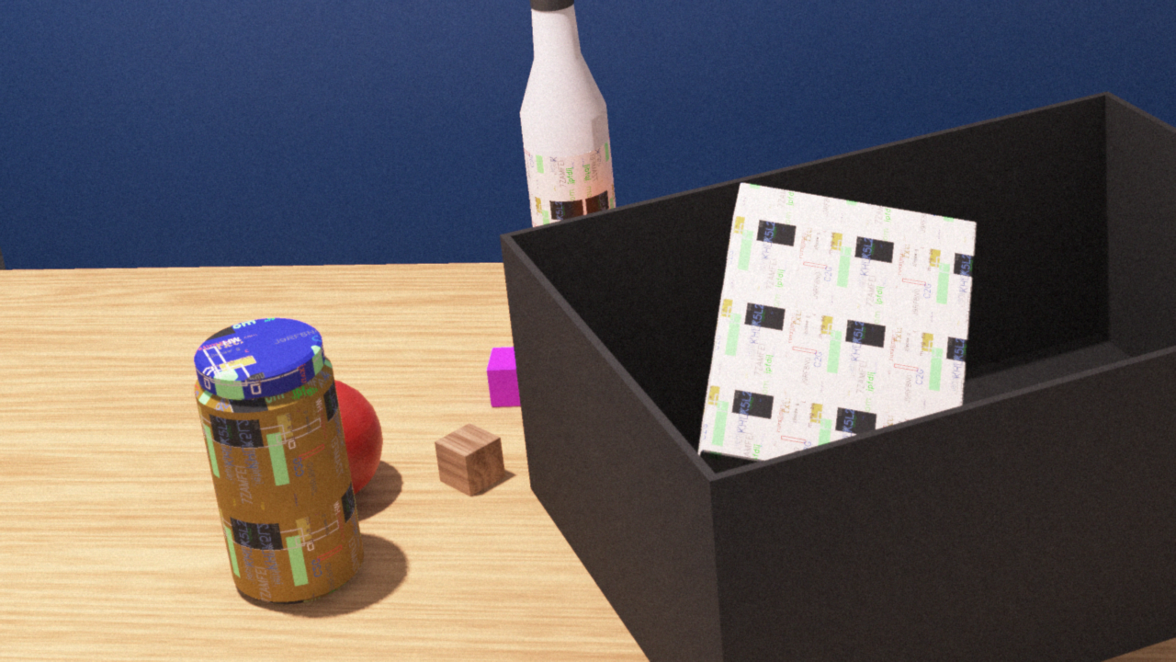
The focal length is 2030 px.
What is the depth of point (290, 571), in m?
1.130
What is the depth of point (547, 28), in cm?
136.8
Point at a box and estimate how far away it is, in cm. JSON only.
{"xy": [833, 324], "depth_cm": 104.7}
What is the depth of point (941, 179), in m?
1.242
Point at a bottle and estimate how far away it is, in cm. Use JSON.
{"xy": [564, 122], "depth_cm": 138.3}
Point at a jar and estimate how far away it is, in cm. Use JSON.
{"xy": [278, 460], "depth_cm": 109.8}
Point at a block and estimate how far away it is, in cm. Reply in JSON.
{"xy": [469, 459], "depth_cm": 122.2}
